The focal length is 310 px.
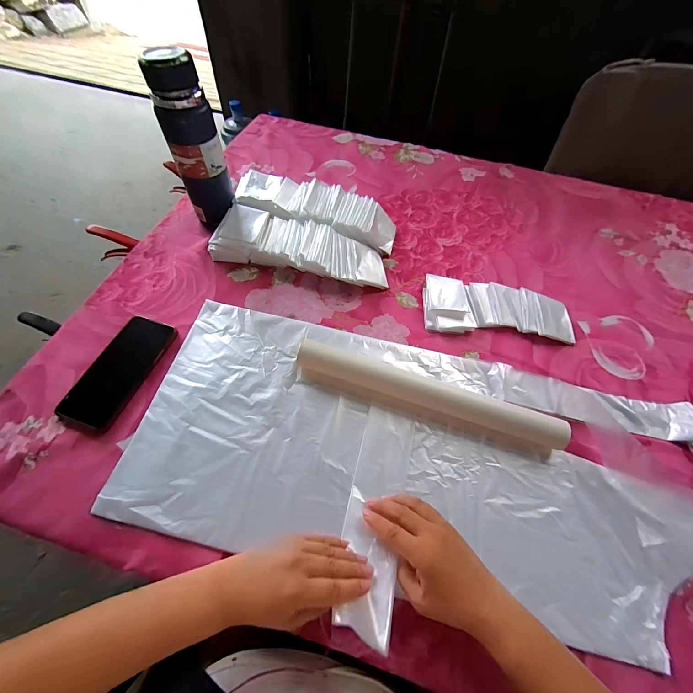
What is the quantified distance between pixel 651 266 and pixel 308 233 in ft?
2.135

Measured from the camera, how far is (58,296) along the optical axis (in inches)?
52.33

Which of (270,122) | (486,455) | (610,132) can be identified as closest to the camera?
(486,455)

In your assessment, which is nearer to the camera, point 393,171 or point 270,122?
point 393,171

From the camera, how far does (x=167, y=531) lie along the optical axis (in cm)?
33.9

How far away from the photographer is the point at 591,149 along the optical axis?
3.148 feet

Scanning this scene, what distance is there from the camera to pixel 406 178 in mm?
676

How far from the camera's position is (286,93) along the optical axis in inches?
53.31

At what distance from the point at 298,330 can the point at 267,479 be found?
0.212 meters

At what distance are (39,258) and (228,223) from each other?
1.361 m

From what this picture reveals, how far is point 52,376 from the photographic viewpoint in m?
0.415

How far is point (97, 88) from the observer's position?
1.876m

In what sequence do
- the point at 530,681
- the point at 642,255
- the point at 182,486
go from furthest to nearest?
the point at 642,255 > the point at 182,486 > the point at 530,681

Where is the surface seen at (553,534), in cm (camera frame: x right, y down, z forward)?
(24.3, 22.1, 35.9)

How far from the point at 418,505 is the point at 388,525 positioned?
0.038 m

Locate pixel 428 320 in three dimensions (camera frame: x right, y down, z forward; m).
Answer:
(0.132, -0.042, 0.494)

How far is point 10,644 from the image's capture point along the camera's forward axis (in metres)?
0.224

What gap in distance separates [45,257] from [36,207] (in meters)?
0.265

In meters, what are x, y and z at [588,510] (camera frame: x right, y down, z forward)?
(0.294, 0.200, 0.373)

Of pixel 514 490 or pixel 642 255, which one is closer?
pixel 514 490

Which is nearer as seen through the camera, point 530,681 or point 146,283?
point 530,681

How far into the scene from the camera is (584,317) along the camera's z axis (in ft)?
1.701

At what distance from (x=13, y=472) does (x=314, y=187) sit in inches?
23.10
